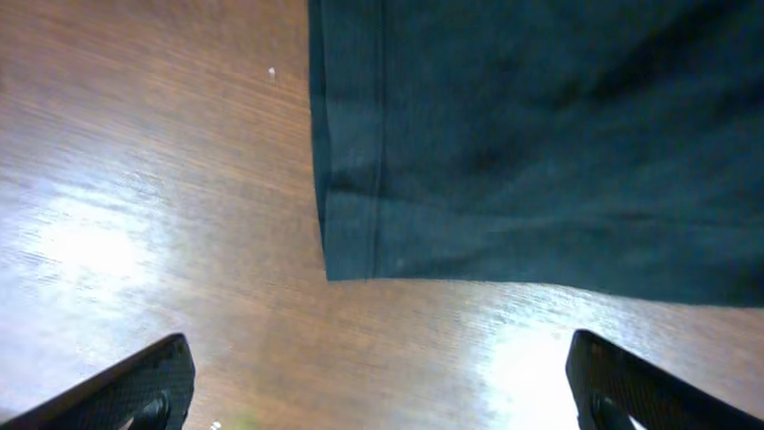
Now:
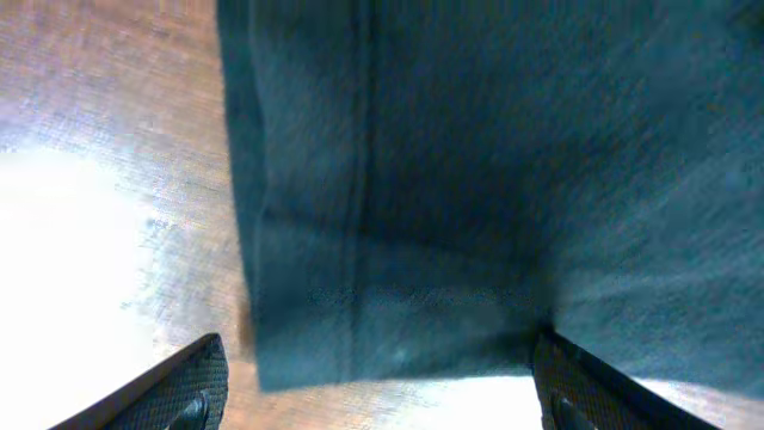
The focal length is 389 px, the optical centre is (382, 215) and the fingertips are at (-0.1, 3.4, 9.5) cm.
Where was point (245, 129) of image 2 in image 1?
[322, 143]
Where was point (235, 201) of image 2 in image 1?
[315, 182]
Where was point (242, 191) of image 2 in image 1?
[319, 177]
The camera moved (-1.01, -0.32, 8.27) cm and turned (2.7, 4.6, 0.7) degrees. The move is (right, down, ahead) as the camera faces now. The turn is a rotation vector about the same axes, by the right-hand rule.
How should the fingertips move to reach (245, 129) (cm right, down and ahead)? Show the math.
Same point in image 1: (322, 143)
Lens distortion: small
With the camera's turn undone = (322, 143) rotated by (-2.7, -4.6, -0.7) degrees = (289, 162)
Shift in x = 289 - 245 = 44 px
Pixels from centre = 289 - 382 = -93 px
Depth = (focal length * move right - pixels from centre * move ahead) / shift = (389 * (-1.01) - (-93) * 8.27) / 44 = (-392.89 - (-769.11)) / 44 = 376.22 / 44 = 8.6 cm
Right of the camera = (x - centre x) * depth / focal length = (245 - 382) * 8.6 / 389 = -3.0 cm
Down from the camera = (y - centre y) * depth / focal length = (129 - 215) * 8.6 / 389 = -1.9 cm
Offset = (right, down, depth) - fingertips = (-3.0, -1.9, 8.6) - (-0.1, 3.4, 9.5) = (-2.9, -5.3, -0.9) cm
Between the fingers? no
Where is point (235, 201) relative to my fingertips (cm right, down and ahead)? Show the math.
Same point in image 1: (315, 182)
Lens distortion: small
With the camera's turn undone = (315, 182) rotated by (-2.7, -4.6, -0.7) degrees = (282, 201)
Shift in x = 282 - 235 = 47 px
Pixels from centre = 282 - 382 = -100 px
Depth = (focal length * move right - pixels from centre * move ahead) / shift = (389 * (-1.01) - (-100) * 8.27) / 47 = (-392.89 - (-827)) / 47 = 434.11 / 47 = 9.2 cm
Right of the camera = (x - centre x) * depth / focal length = (235 - 382) * 9.2 / 389 = -3.5 cm
Down from the camera = (y - centre y) * depth / focal length = (201 - 215) * 9.2 / 389 = -0.3 cm
Offset = (right, down, depth) - fingertips = (-3.5, -0.3, 9.2) - (-0.1, 3.4, 9.5) = (-3.4, -3.7, -0.3) cm
Between the fingers? no
